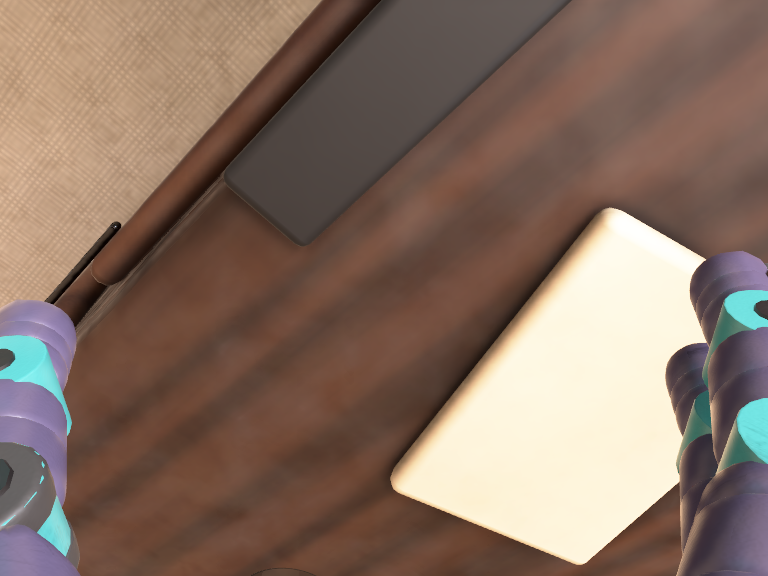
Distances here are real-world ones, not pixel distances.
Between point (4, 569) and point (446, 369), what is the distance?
278 millimetres

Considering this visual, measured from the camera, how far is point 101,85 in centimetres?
103.0

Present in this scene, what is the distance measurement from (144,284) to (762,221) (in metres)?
0.296

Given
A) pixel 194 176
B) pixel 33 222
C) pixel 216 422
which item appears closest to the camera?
pixel 194 176

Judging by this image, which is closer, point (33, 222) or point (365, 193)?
point (365, 193)

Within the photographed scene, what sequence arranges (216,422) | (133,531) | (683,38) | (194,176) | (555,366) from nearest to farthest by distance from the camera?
1. (683,38)
2. (555,366)
3. (194,176)
4. (216,422)
5. (133,531)

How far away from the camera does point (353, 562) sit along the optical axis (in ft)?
1.367

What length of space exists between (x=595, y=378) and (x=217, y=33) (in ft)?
2.907

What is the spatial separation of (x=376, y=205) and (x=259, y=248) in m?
0.060

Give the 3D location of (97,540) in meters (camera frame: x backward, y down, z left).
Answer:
(-0.411, 0.165, 0.187)

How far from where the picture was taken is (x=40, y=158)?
109.7 centimetres

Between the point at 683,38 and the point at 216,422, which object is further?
the point at 216,422

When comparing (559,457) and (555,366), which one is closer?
(555,366)

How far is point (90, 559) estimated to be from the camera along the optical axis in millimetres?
421

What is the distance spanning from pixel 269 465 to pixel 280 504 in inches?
1.33

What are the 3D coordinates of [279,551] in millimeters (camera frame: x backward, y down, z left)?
(-413, 173, 69)

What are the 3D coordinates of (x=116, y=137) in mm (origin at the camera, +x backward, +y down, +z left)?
(-1074, -257, 457)

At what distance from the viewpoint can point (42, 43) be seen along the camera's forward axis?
0.999 metres

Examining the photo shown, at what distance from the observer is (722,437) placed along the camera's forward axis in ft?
0.254

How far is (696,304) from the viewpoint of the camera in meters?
0.107

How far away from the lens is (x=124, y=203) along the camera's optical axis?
1.137 meters

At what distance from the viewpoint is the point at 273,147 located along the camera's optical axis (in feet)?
0.855

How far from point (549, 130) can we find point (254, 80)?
0.147 meters
